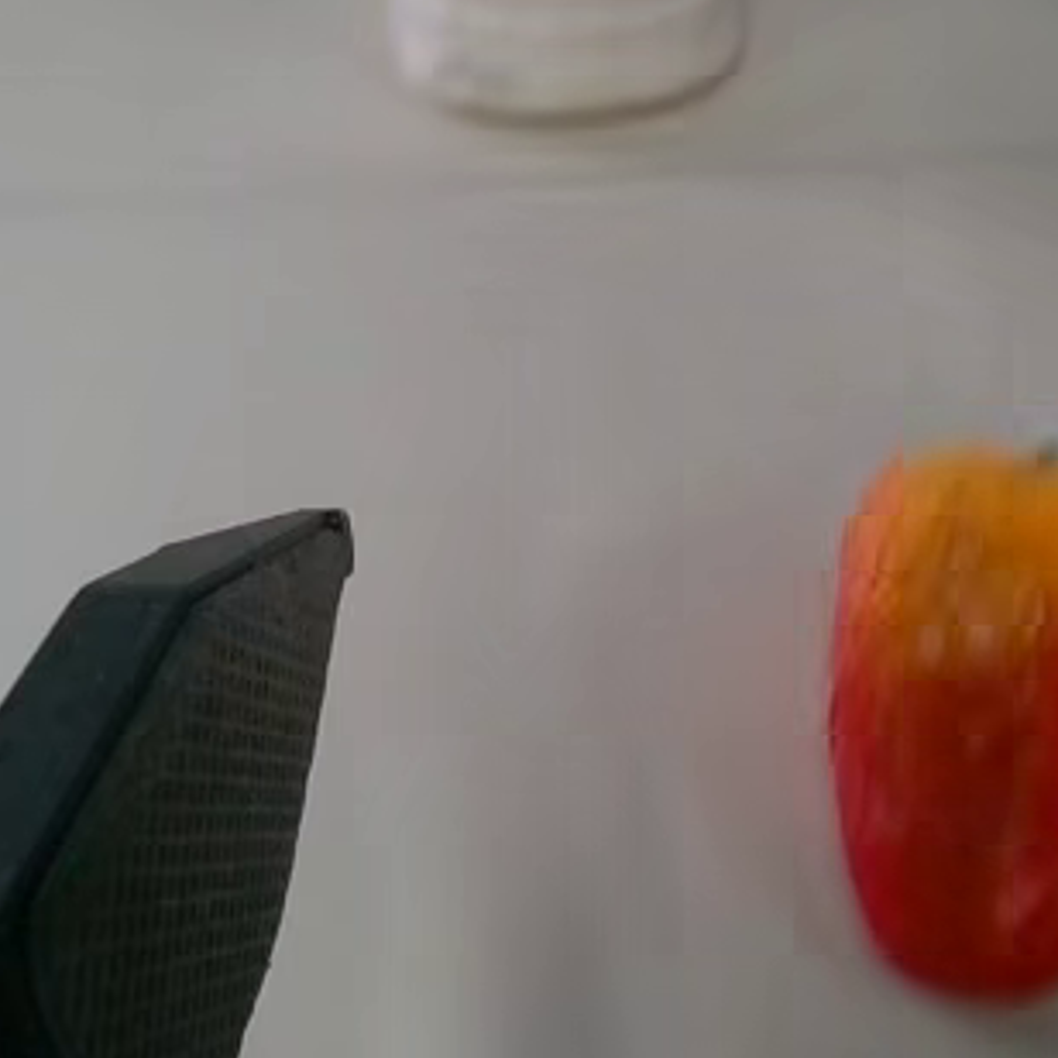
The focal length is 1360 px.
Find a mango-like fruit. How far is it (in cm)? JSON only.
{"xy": [1025, 712], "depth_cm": 15.5}
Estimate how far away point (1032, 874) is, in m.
0.156
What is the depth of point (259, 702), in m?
0.083
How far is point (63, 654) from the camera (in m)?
0.071
